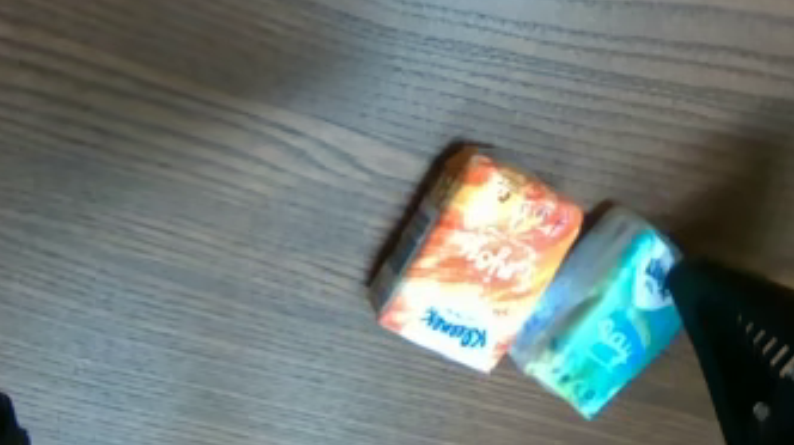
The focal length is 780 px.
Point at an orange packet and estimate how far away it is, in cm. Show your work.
Location: (489, 233)
Opposite edges: (422, 346), (525, 173)
Span in the image = √((525 − 422)² + (346 − 173)²) = 201 px
Actual span ≈ 7.6 cm
Depth = focal length × actual span / span in the image = 780 × 7.6 / 201 = 29.5 cm
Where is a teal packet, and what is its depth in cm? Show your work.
Location: (601, 328)
Opposite edges: (551, 388), (664, 237)
Span in the image = √((664 − 551)² + (388 − 237)²) = 189 px
Actual span ≈ 7.4 cm
Depth = focal length × actual span / span in the image = 780 × 7.4 / 189 = 30.5 cm
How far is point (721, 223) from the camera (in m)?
0.333
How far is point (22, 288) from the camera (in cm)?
28.8
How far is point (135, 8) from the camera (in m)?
0.264
